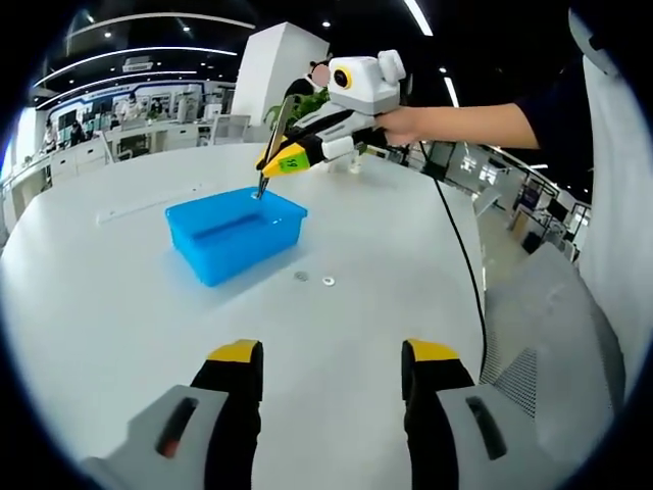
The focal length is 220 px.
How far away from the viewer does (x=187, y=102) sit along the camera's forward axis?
206.7 cm

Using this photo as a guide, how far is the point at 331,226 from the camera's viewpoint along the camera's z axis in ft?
1.276

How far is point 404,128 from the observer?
229 millimetres

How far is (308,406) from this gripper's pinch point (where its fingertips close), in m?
0.068

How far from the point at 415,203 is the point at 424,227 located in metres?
0.204

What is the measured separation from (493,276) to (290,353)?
2811 mm

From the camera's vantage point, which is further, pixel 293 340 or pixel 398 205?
pixel 398 205

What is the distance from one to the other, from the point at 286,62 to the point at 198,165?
3002 mm

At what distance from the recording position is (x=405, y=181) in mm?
1030

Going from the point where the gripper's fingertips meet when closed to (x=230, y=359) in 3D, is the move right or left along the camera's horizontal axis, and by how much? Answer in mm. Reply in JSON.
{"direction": "left", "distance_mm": 48}

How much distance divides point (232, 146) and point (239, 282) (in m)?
0.949

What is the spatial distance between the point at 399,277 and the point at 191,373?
0.282 meters

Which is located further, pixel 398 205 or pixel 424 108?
pixel 398 205

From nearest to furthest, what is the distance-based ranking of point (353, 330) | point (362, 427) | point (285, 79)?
point (362, 427) → point (353, 330) → point (285, 79)

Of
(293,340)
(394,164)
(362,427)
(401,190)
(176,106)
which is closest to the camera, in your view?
(362,427)

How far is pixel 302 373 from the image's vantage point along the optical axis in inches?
6.10

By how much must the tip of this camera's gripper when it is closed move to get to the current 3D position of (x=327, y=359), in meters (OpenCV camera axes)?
(-0.007, 0.041, 0.055)

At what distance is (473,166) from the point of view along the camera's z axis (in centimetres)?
469.9

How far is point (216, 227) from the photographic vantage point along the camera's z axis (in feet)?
0.976

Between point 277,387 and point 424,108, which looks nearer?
point 277,387

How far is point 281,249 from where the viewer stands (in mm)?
289

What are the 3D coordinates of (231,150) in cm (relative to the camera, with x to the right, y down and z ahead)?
(-44.1, -42.4, 81.7)

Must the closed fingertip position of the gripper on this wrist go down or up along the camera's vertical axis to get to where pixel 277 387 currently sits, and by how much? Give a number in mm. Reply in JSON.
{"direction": "down", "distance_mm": 52}

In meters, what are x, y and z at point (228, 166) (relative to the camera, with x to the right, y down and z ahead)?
(-0.323, -0.250, 0.592)

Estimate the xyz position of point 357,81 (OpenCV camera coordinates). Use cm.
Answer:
(2.8, -16.9, 17.2)

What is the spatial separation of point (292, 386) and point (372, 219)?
0.382 metres

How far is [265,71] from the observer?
226.0 cm
